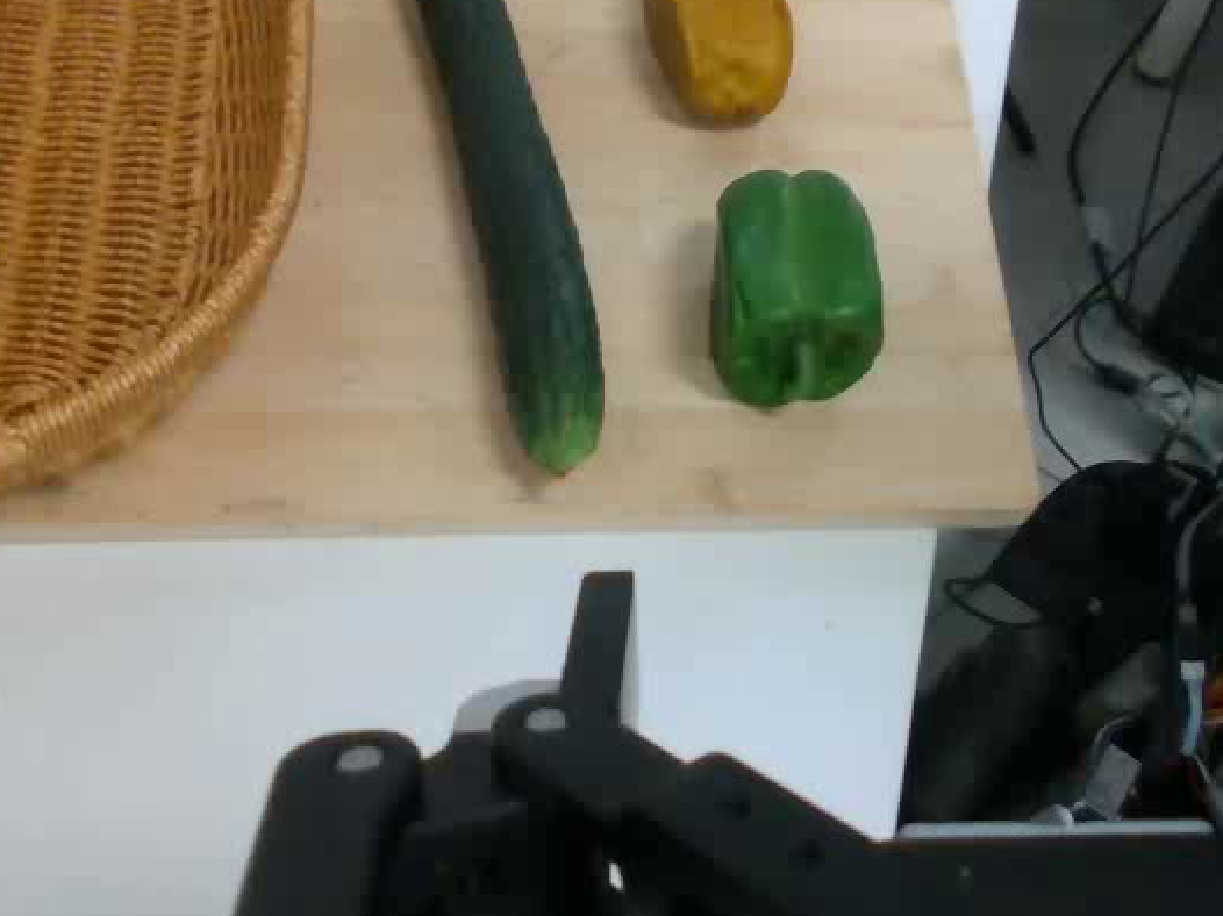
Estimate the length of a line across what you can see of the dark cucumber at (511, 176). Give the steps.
Actual span ≈ 3.7 cm
Endpoints: (468, 186), (557, 166)
Span in pixels = √((557 - 468)² + (186 - 166)²) = 91 px
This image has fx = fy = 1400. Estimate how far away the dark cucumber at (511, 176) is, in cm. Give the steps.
Distance from the camera = focal length · actual span / span in pixels = 1400 · 3.7 / 91 = 56.9 cm
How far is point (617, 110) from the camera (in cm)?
62.3
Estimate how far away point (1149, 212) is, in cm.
169.3
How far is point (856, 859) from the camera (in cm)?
10.7
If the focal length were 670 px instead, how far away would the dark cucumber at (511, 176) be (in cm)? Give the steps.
Distance from the camera = focal length · actual span / span in pixels = 670 · 3.7 / 91 = 27.2 cm
